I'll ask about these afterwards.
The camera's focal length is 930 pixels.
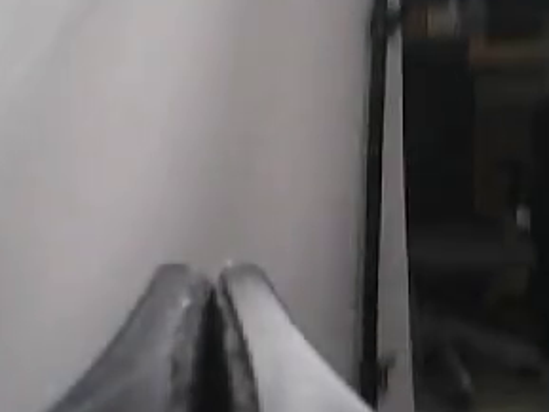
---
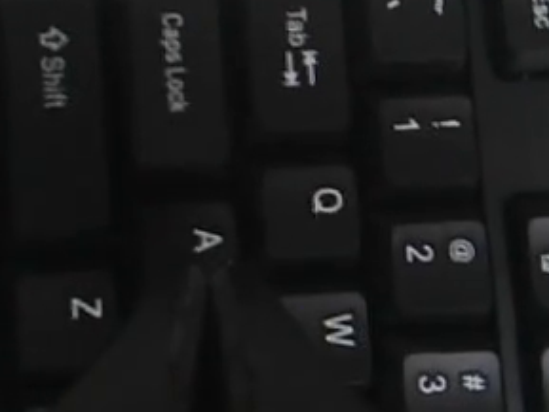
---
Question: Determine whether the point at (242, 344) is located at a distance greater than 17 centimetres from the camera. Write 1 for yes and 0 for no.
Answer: 0

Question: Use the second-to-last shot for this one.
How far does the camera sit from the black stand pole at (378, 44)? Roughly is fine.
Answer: 106 centimetres

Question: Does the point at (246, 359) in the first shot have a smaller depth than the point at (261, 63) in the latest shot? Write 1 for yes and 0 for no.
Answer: 1

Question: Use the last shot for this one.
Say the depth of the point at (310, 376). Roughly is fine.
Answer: 9 centimetres

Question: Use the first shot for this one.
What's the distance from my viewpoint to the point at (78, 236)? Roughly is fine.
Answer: 104 centimetres

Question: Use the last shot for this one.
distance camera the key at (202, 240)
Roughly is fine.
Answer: 14 centimetres

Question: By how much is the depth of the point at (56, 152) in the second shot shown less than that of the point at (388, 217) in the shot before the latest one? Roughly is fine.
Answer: 96 centimetres

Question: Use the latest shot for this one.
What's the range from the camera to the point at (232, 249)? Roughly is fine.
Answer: 14 centimetres

